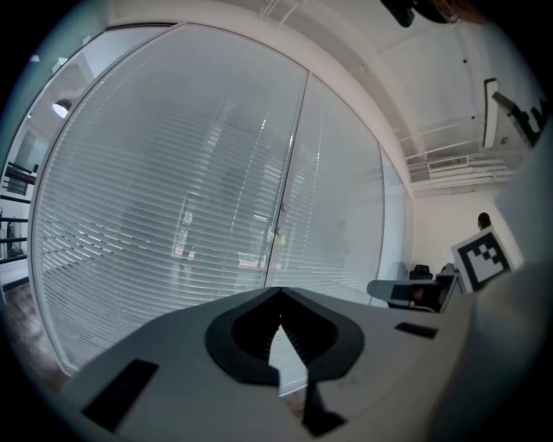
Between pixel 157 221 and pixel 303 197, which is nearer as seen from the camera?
pixel 157 221

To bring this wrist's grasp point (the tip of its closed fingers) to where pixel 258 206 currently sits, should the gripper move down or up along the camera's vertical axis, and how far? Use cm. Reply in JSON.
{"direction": "up", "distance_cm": 11.3}

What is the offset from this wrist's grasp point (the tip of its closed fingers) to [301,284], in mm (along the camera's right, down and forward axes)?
(110, 268, 507)

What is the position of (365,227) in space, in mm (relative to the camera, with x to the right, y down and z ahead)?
(709, 52, 946)

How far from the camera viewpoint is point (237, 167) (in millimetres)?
487

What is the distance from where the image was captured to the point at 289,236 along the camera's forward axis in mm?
593

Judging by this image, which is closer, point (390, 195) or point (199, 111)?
point (199, 111)

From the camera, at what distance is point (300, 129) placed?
652 mm

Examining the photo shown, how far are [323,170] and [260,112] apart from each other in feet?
1.544

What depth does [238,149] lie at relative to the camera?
19.27 inches

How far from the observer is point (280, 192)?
576 millimetres

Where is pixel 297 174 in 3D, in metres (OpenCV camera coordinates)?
(0.099, -0.233, 0.629)

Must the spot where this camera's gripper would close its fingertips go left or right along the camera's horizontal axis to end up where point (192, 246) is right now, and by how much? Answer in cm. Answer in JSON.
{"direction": "left", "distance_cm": 30.6}

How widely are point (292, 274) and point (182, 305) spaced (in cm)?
48.0

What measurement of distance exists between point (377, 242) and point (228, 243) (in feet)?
4.263

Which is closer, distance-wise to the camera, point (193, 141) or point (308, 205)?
point (193, 141)

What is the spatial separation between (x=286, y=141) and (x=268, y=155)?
5.90 inches

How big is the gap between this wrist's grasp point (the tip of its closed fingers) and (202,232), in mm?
416

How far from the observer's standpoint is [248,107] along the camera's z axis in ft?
1.661

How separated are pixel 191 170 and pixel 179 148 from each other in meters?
0.102

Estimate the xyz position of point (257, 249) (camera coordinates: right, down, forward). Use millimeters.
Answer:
(-85, 114, 519)

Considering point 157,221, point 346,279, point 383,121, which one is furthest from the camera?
point 383,121

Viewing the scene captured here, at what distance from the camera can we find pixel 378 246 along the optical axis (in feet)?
3.564

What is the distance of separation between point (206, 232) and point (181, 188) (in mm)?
180

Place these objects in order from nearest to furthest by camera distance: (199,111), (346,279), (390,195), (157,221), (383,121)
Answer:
(157,221)
(199,111)
(346,279)
(390,195)
(383,121)

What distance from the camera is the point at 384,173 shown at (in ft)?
4.206

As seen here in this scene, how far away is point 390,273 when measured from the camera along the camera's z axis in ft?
4.418
